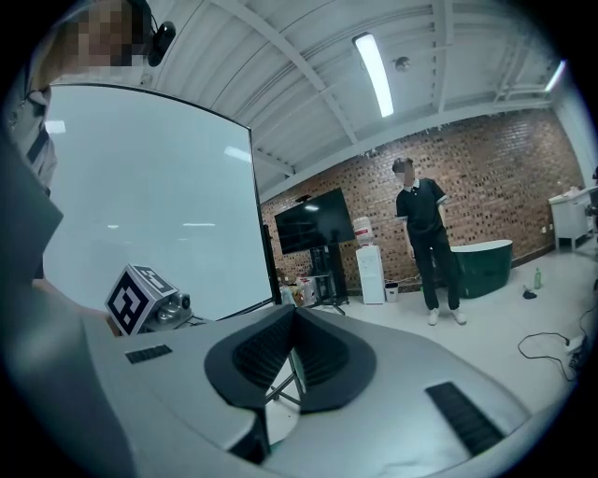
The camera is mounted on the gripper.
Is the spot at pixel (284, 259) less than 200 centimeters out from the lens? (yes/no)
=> no
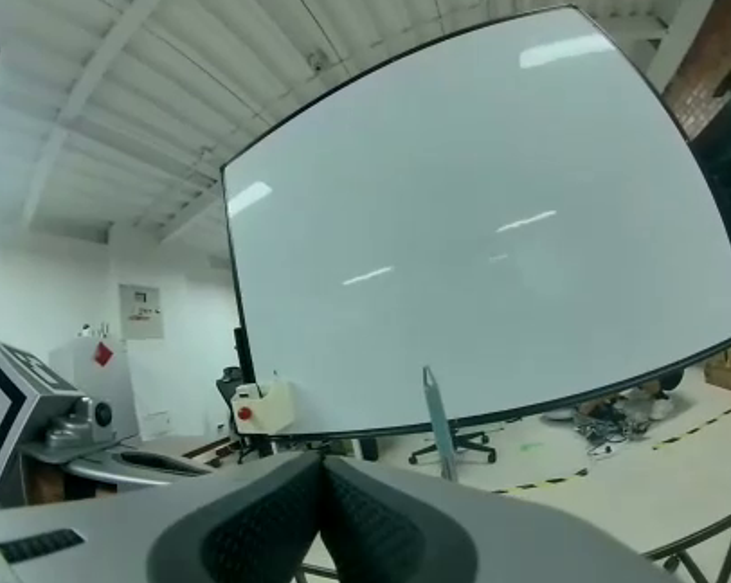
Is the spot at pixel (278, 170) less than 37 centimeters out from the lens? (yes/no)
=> no
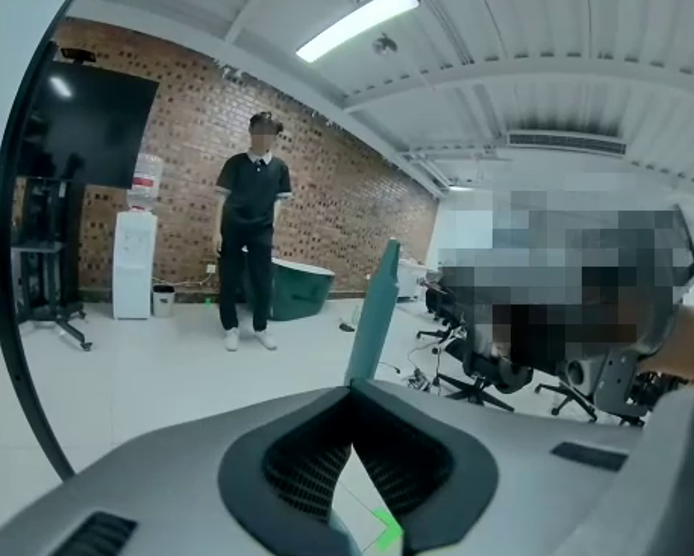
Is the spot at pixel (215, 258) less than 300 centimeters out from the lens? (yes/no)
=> yes
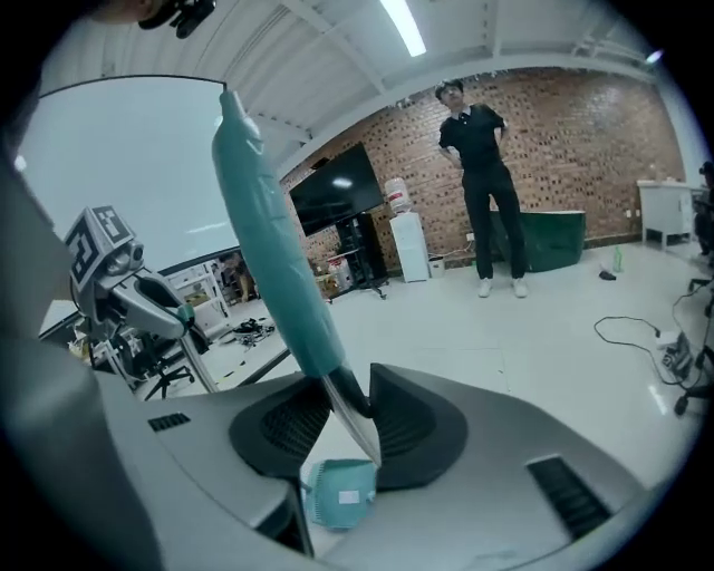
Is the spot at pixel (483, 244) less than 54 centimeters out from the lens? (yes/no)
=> no
